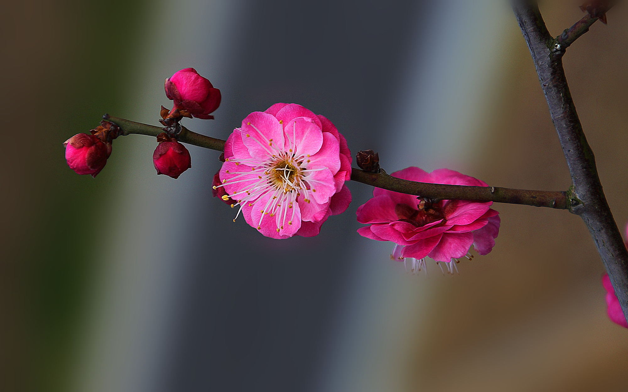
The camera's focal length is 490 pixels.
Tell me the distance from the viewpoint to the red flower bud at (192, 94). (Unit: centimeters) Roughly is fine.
Around 9 centimeters.
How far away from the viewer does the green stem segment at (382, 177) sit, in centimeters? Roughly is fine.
Around 9 centimeters.
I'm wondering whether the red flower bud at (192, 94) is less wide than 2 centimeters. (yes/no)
Yes.
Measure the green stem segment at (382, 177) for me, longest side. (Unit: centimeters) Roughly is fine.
Around 9 centimeters.
